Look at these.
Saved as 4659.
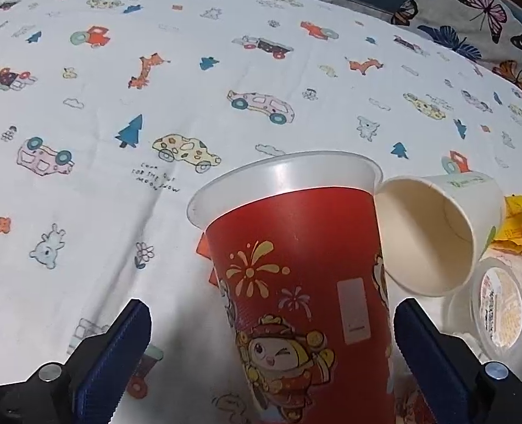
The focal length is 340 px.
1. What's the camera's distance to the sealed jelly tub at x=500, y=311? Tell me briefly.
Around 16.4 cm.
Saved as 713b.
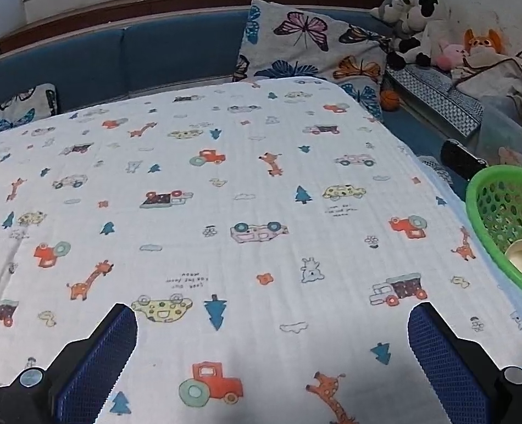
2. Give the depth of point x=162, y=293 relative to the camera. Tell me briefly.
Looks like 27.1 cm.
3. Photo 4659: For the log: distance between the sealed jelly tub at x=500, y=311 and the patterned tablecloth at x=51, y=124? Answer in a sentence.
It's about 33.3 cm.
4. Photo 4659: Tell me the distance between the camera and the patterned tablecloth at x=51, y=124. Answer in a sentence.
It's 21.3 cm away.
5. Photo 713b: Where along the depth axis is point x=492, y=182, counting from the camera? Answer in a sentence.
It's roughly 40.0 cm from the lens.
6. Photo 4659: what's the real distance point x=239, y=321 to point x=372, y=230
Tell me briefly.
Straight line: 6.2 cm.
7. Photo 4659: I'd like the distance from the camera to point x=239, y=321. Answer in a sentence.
It's about 12.2 cm away.
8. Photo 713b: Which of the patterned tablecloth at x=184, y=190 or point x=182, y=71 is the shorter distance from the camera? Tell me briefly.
Closer: the patterned tablecloth at x=184, y=190
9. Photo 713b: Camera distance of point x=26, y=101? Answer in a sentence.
I'd say 106.5 cm.
